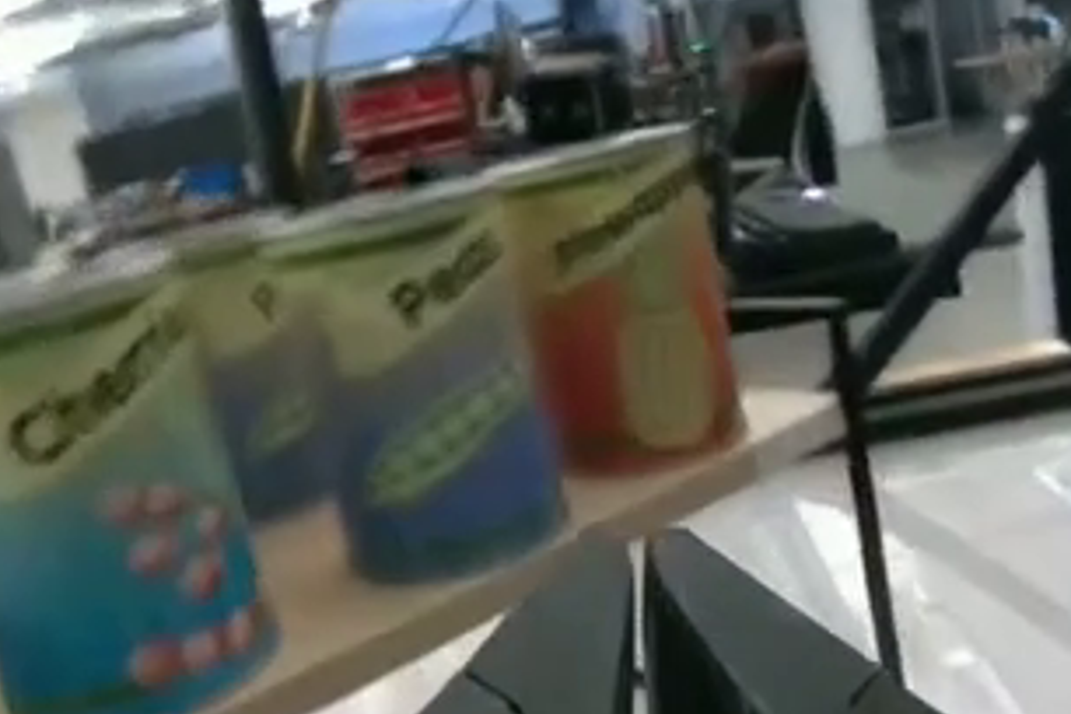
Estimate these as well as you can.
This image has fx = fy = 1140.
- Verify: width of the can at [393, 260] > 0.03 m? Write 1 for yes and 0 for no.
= 1
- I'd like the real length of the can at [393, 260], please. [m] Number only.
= 0.098
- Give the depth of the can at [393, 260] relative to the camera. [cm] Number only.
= 27.9
